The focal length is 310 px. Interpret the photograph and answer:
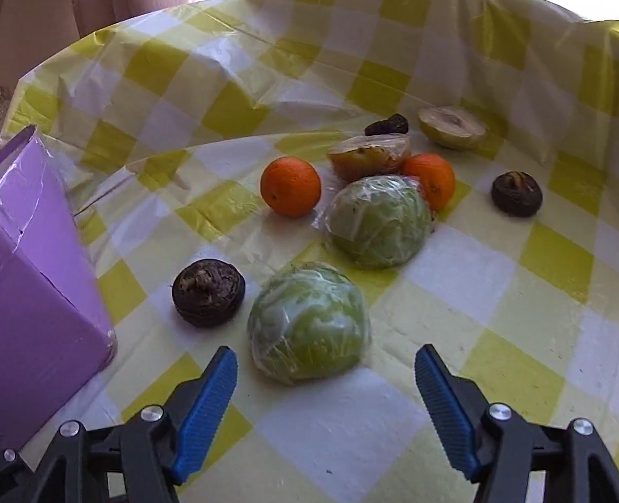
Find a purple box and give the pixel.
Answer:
(11, 284)

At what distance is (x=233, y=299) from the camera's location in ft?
0.517

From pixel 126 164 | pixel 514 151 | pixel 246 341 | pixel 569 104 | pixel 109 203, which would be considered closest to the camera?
pixel 246 341

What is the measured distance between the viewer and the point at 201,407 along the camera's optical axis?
79mm

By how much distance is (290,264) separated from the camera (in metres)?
0.188

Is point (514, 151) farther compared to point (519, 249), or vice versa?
point (514, 151)

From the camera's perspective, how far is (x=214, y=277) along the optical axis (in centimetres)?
16.1

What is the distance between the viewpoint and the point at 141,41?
0.249 m

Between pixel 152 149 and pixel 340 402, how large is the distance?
0.326m

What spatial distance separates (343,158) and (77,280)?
187 millimetres

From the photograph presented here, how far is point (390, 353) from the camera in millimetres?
141

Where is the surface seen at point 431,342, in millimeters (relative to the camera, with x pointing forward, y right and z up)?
(141, 61, -45)

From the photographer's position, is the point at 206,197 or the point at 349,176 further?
the point at 206,197

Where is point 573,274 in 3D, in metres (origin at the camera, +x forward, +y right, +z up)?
(0.153, 0.176, -0.012)

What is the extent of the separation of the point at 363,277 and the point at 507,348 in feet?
0.296

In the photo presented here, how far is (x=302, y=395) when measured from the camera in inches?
5.21

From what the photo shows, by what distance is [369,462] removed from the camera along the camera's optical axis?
0.107m

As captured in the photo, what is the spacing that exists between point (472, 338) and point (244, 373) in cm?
11.7
